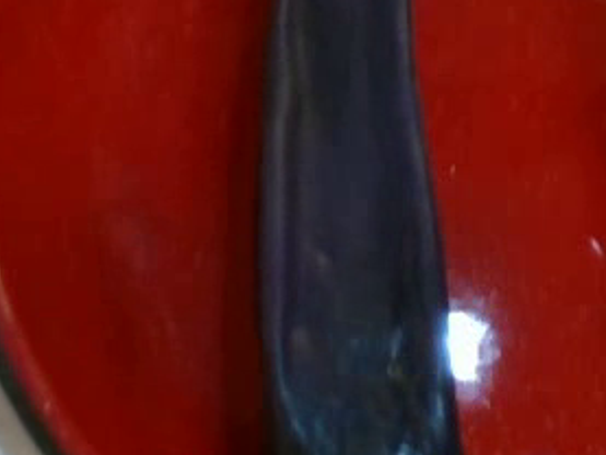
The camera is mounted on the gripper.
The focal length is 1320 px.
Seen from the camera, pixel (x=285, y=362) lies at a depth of 10.3 in.
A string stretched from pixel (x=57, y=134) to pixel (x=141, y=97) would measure 0.9 in.
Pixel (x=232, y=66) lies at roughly 12.0 in from the camera.
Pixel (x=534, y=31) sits 12.4 in from the camera.
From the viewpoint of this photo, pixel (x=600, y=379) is 11.5 in away.
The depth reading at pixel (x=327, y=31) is 11.0 in.
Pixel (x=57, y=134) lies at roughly 11.3 in from the camera.
